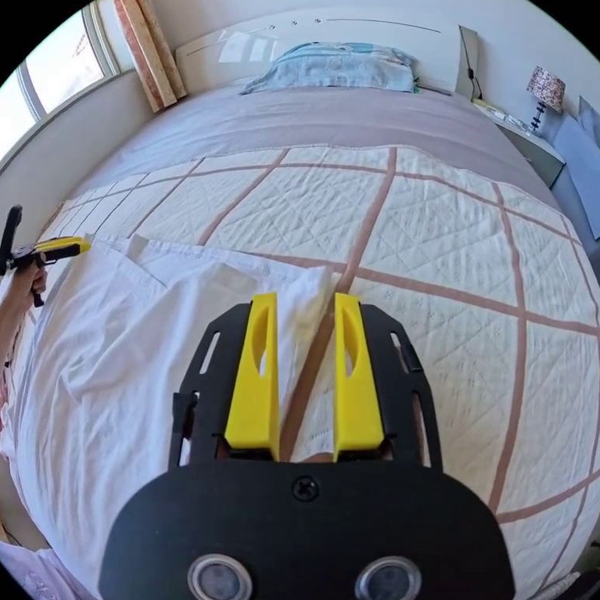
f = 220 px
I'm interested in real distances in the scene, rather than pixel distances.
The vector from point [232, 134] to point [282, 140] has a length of 18.3 cm.
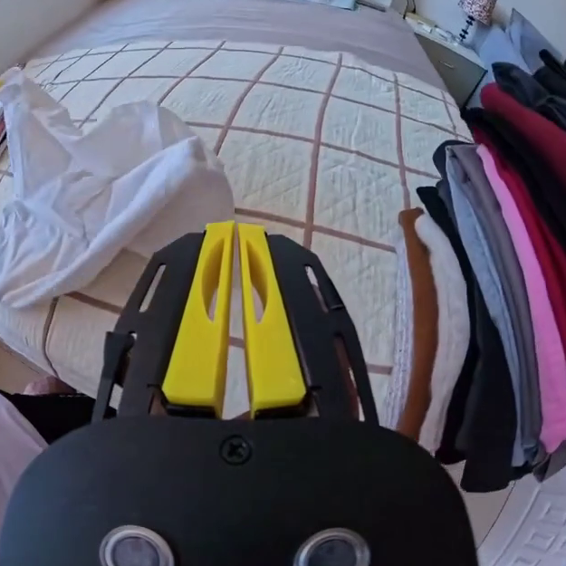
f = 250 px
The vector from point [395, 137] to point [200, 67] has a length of 53.1 cm.
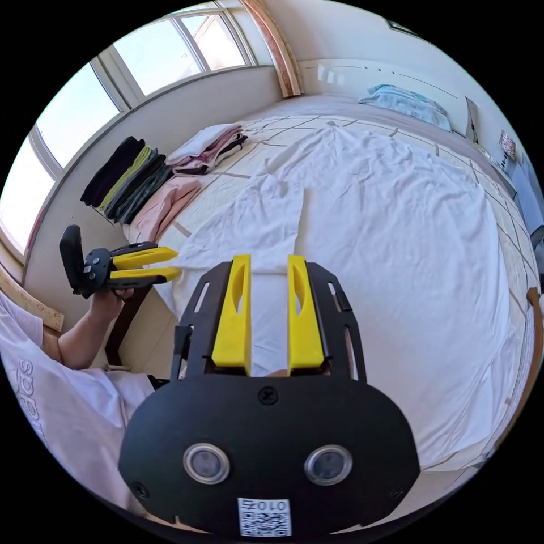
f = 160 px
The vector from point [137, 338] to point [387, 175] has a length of 187.2 cm.
